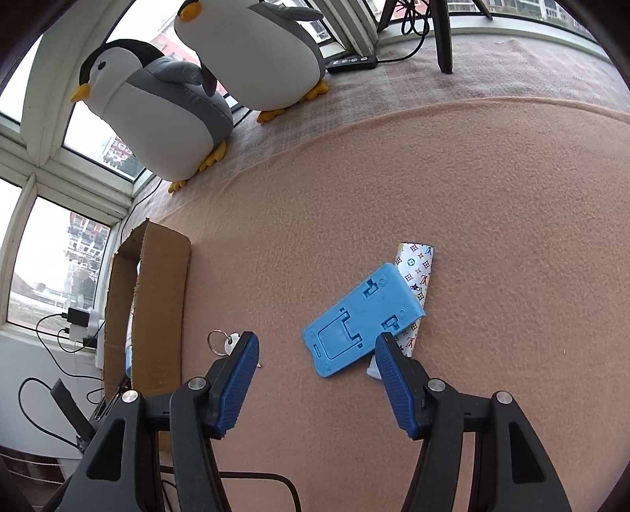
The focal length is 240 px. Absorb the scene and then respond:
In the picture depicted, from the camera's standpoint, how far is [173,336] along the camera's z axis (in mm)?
223

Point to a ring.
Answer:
(224, 342)

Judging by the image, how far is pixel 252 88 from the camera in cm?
21.8

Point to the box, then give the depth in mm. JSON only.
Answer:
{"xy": [157, 307], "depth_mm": 211}

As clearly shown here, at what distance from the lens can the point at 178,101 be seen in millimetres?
221

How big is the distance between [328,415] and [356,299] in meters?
0.08

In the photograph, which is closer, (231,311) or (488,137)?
(488,137)

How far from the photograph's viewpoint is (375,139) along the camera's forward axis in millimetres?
179

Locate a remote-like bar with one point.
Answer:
(350, 63)

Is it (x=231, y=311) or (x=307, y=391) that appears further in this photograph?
(x=231, y=311)

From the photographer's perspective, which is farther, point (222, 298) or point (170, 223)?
point (170, 223)

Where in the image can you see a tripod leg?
[440,35]

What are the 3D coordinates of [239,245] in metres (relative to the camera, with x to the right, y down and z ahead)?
(-0.073, -0.027, 0.223)

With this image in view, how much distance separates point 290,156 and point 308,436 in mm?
246

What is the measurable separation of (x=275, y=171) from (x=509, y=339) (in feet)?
0.79

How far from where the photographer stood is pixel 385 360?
97mm

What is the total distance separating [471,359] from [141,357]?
0.881 ft

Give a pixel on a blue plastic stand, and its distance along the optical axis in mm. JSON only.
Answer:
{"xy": [362, 319], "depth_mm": 136}

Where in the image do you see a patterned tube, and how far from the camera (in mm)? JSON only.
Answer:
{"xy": [417, 291], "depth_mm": 127}

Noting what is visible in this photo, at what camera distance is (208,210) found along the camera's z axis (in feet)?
0.90

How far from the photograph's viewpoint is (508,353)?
0.10m

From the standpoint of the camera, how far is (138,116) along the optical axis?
0.686 ft

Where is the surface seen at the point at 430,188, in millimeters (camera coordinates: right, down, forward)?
(78, -59, 147)
